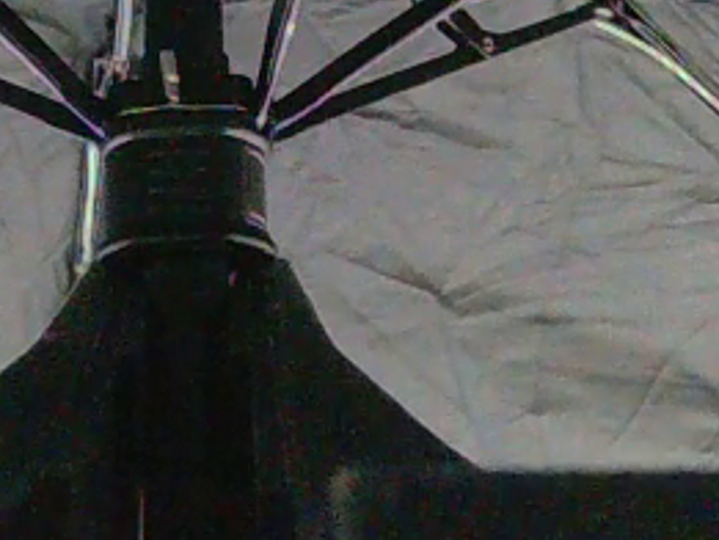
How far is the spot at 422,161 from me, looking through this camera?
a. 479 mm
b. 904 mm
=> a
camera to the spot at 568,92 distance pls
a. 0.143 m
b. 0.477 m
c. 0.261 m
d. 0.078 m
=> b
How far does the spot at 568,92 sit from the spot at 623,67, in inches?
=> 1.0 in
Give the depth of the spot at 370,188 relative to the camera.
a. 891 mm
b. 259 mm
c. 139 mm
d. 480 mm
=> d
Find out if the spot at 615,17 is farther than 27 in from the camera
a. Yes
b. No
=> b
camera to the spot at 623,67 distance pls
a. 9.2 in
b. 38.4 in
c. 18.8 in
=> c
